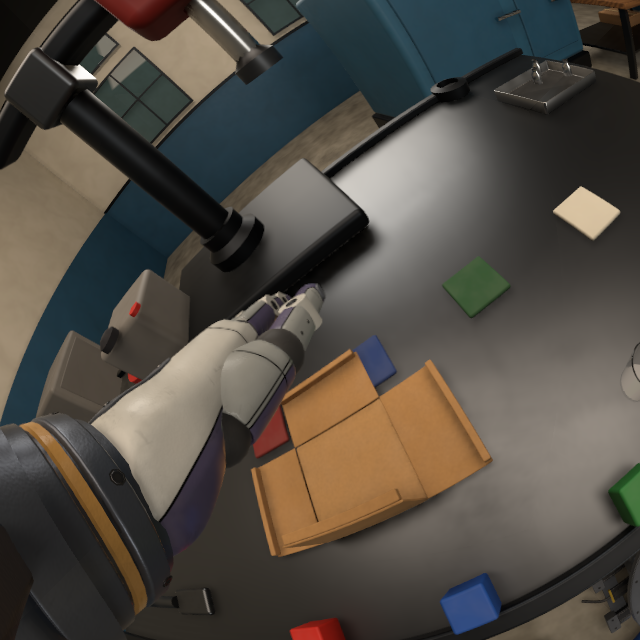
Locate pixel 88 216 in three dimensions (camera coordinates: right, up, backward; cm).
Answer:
(-336.2, 150.3, -343.9)

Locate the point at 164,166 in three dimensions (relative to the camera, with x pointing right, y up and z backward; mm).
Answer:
(-364, 360, -600)

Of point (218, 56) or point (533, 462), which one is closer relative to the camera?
point (533, 462)

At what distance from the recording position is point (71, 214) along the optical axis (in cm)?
312.0

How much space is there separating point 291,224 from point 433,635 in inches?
32.18

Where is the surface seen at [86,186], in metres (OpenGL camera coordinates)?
(-3.529, 2.017, -3.433)

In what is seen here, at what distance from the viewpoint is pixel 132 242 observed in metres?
4.072

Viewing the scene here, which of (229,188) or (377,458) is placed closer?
(377,458)

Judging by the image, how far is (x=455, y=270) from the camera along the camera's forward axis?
0.458m

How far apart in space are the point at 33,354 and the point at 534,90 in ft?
11.222

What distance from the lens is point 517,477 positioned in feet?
0.888

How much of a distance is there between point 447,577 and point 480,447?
0.545ft

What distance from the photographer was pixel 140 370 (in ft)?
2.488

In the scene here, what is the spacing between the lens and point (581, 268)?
0.324 m

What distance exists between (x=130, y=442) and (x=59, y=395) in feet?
5.997

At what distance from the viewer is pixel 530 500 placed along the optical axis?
0.811ft

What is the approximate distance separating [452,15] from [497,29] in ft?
1.350

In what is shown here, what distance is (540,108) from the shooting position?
1.552 feet

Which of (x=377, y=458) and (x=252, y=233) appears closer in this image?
(x=377, y=458)

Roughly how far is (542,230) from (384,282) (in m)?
0.290

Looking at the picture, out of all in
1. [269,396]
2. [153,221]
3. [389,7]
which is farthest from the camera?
[153,221]

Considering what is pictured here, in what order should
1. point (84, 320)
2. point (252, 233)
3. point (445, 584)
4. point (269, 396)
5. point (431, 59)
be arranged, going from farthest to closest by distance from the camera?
point (84, 320)
point (431, 59)
point (252, 233)
point (445, 584)
point (269, 396)

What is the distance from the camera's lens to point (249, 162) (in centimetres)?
412.9
